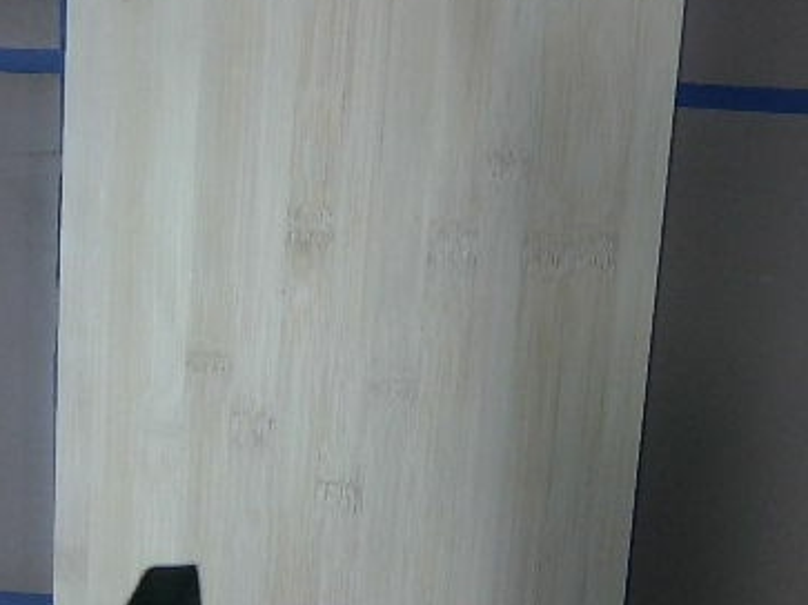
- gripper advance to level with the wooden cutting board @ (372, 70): 0.260 metres
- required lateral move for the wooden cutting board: Left
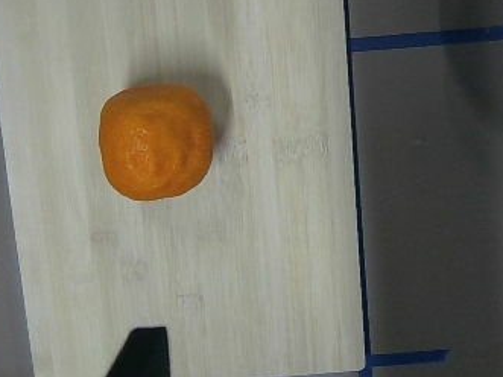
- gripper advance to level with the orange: 0.267 metres
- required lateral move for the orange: Left
